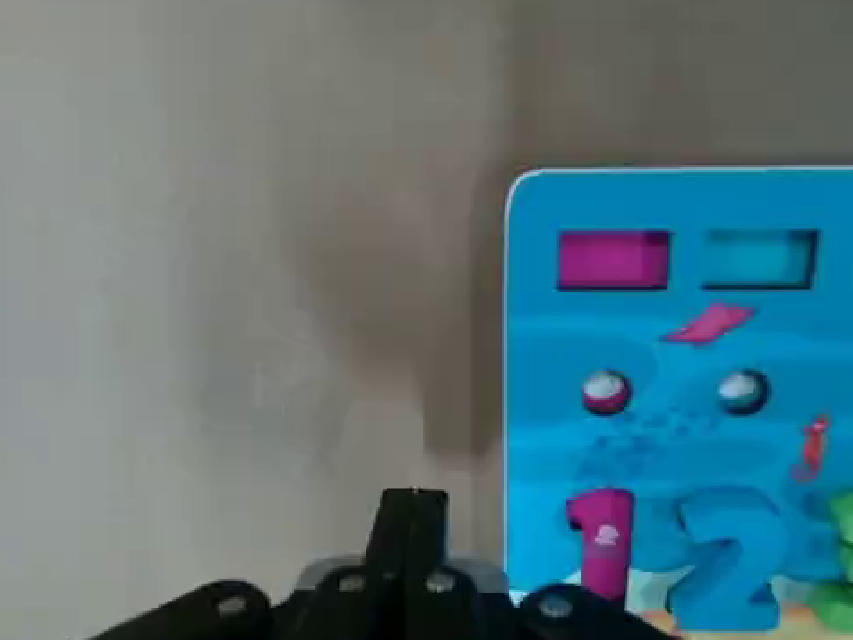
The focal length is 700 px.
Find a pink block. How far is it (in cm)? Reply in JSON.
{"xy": [597, 260], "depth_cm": 15.9}
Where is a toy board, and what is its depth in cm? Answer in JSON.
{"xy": [764, 364], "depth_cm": 16.5}
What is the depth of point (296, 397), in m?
0.176
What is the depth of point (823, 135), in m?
0.151
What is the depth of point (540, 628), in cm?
10.0
